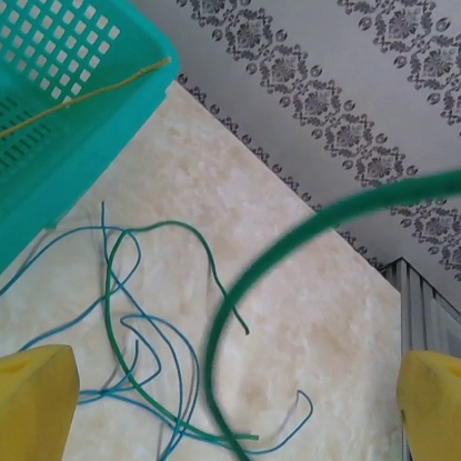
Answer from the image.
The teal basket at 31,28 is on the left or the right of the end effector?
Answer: Left, judging by the image.
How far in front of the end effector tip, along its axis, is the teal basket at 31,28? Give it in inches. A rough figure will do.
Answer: 11 in in the pointing direction.
